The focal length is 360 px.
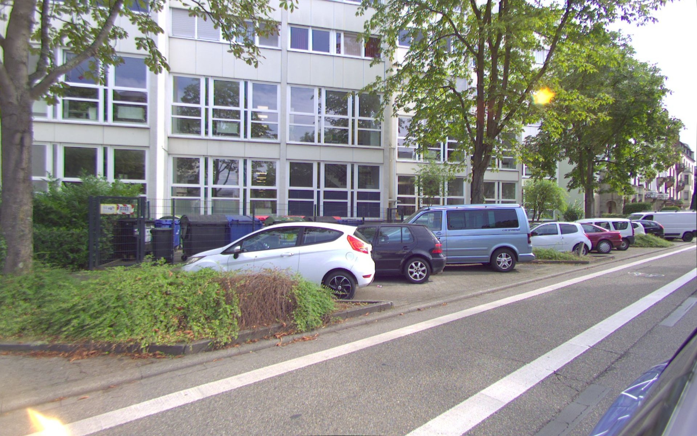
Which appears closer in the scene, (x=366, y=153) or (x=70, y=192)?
(x=70, y=192)

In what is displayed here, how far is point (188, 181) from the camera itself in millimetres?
20033

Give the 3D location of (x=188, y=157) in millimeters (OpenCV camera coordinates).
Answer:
(-7986, -2769, 18490)

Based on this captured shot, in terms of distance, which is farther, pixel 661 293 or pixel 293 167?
pixel 293 167

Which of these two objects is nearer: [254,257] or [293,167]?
[254,257]

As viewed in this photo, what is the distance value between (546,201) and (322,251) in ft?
97.2

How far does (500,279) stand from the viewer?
8.78 metres

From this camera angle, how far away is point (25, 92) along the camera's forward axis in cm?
533

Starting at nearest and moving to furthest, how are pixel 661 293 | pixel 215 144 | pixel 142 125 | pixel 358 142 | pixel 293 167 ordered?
pixel 661 293 → pixel 142 125 → pixel 215 144 → pixel 358 142 → pixel 293 167

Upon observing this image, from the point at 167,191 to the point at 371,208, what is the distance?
10030 millimetres

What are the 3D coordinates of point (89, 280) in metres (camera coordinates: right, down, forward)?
(-3.43, 0.87, 4.87)

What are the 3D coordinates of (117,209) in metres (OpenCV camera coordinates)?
(-6.09, -0.11, 9.67)

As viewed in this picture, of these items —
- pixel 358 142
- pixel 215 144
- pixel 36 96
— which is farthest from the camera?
pixel 358 142

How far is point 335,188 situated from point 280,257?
12240mm

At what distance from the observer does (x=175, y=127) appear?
18243mm

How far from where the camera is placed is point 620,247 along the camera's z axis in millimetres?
18743

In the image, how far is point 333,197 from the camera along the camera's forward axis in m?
18.7

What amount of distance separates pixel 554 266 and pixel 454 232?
3492 millimetres

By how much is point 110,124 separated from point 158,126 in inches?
69.1

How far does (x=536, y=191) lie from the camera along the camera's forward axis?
2914 cm

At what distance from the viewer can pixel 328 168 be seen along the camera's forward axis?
23.1m

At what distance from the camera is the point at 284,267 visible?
6.64 m

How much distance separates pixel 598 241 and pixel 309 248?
1596 centimetres
